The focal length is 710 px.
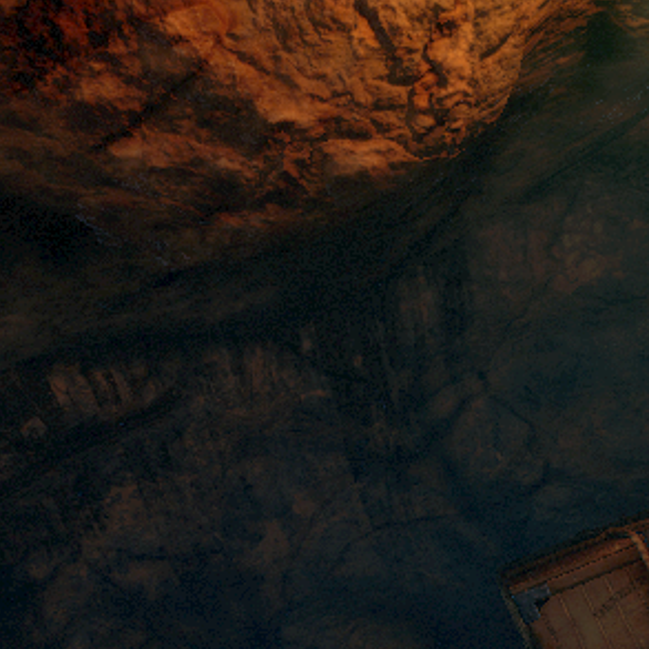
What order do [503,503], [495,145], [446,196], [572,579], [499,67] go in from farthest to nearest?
1. [503,503]
2. [446,196]
3. [495,145]
4. [572,579]
5. [499,67]

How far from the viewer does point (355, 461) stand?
867cm

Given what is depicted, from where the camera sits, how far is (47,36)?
11.9 feet

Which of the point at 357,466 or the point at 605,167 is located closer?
the point at 605,167

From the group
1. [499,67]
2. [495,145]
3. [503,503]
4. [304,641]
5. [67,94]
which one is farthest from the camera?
[503,503]

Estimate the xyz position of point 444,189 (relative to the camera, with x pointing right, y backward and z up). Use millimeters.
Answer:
(1143, -6976, 1207)

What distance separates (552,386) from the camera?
8.92m

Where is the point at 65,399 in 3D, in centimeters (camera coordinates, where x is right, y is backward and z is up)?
(-242, -670, -76)

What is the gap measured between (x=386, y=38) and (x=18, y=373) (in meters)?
4.46

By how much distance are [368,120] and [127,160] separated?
4.62ft

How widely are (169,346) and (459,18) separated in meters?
4.49

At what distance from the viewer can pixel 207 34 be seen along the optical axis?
3745 mm

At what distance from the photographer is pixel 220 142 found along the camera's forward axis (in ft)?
14.2

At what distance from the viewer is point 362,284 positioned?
26.2 ft

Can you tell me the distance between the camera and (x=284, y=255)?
660 centimetres

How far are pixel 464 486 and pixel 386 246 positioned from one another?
3.49 m

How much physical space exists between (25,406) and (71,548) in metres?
1.76

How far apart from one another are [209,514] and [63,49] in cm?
559

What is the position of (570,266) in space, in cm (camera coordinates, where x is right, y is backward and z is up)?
(283, -828, 59)

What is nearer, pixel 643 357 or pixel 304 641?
pixel 304 641

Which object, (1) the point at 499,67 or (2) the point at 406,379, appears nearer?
(1) the point at 499,67

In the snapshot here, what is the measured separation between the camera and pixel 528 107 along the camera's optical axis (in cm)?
617

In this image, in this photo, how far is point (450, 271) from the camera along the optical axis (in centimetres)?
828
